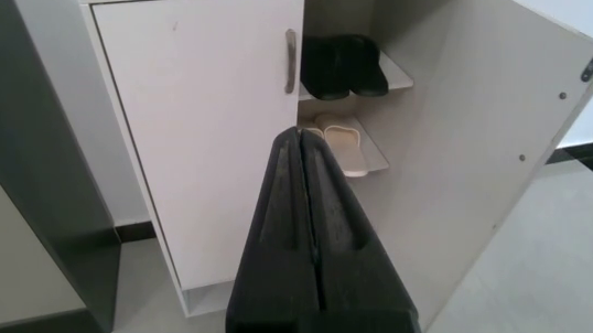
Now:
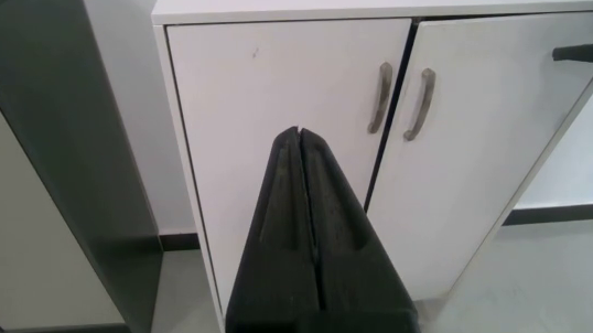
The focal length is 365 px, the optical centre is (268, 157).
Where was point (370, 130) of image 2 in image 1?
[287, 91]
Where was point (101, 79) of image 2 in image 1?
[39, 73]
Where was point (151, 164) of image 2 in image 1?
[99, 156]
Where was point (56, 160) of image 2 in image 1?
[0, 145]
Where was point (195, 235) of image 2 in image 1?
[150, 223]
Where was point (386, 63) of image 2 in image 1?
[290, 30]
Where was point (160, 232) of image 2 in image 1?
[115, 223]
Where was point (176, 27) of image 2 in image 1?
[102, 5]
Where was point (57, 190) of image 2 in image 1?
[4, 173]
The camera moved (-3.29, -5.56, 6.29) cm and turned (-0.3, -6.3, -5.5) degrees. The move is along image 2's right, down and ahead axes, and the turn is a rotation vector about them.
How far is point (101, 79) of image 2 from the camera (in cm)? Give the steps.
In image 1: (39, 73)
Lens distortion: small
With the camera's turn undone = (39, 73) rotated by (0.3, 6.3, 5.5) degrees = (100, 57)
Shift in y = 57 - 79 = -22 px
Pixels from centre = 57 - 157 = -100 px
Depth = (focal length × move down - pixels from centre × move ahead) / shift = (365 × (-5.56) - (-100) × 6.29) / (-22) = (-2029.4 - (-629)) / (-22) = -1400.4 / (-22) = 63.7 cm
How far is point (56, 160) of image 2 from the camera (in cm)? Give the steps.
In image 1: (0, 145)
Lens distortion: small
With the camera's turn undone = (0, 145) rotated by (0.3, 6.3, 5.5) degrees = (59, 122)
Shift in y = 122 - 160 = -38 px
Pixels from centre = 122 - 157 = -35 px
Depth = (focal length × move down - pixels from centre × move ahead) / shift = (365 × (-5.56) - (-35) × 6.29) / (-38) = (-2029.4 - (-220.15)) / (-38) = -1809.25 / (-38) = 47.6 cm
